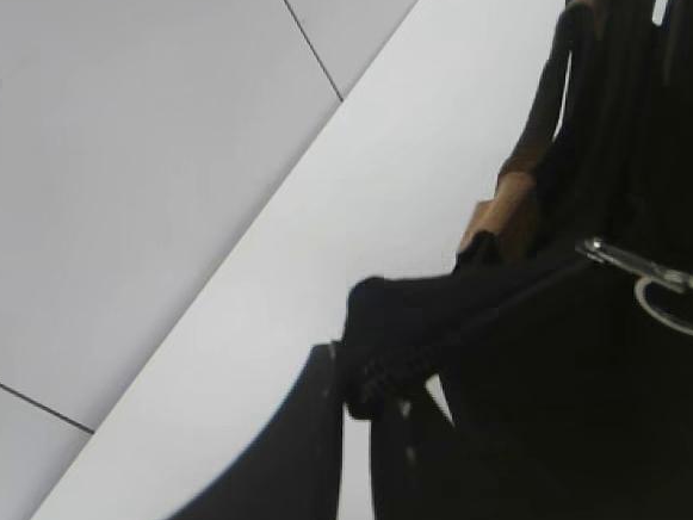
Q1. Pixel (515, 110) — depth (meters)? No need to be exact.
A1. Roughly 0.47 meters from the viewpoint.

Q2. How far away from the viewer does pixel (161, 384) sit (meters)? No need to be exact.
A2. Estimated at 0.49 meters.

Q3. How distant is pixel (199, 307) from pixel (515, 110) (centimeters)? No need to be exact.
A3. Close to 32 centimeters.

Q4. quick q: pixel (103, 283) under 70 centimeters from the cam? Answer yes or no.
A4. yes

